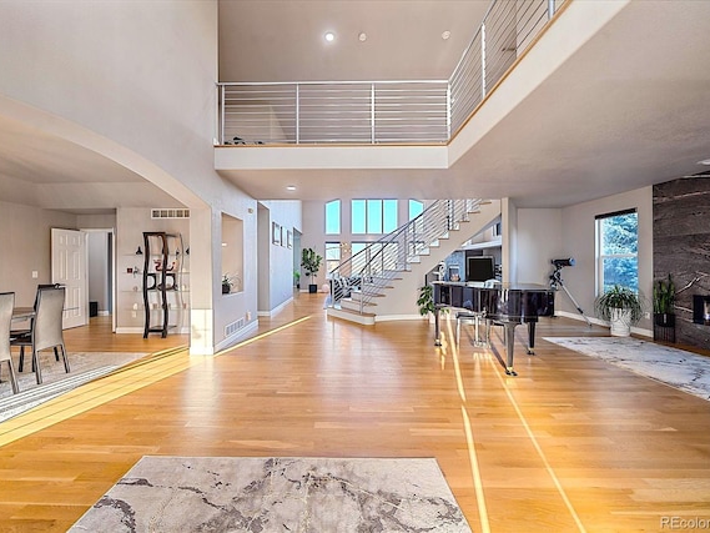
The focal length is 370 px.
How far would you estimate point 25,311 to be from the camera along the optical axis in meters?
4.15

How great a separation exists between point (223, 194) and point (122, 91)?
8.03 feet

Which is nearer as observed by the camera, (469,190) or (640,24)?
(640,24)

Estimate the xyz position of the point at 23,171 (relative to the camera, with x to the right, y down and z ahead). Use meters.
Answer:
(-4.63, -1.32, 5.05)

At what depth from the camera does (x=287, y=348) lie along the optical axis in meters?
5.42

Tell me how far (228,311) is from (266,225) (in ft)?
12.4

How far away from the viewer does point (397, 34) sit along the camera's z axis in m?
6.43

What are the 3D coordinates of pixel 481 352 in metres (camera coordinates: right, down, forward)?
(1.73, 1.19, 5.22)

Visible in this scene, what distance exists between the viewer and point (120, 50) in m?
3.03

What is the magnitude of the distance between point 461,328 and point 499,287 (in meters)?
2.53

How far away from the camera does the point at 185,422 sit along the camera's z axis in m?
2.91

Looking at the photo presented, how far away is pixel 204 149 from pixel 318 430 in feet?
12.2

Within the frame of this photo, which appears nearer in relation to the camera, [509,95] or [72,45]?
[72,45]

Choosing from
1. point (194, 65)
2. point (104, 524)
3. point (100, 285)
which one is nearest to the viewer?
point (104, 524)

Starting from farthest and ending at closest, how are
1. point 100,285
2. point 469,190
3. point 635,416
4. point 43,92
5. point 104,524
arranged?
point 100,285 > point 469,190 > point 635,416 > point 43,92 > point 104,524

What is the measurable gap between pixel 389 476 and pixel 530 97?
9.45ft

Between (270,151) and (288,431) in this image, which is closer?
(288,431)

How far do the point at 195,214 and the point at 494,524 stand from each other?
184 inches

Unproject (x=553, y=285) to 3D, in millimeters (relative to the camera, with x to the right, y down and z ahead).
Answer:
(4351, 414, 8399)

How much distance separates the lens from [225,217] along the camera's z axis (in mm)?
6213

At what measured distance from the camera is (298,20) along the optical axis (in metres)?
5.98

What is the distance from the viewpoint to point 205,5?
4861 millimetres

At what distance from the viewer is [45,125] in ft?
8.24
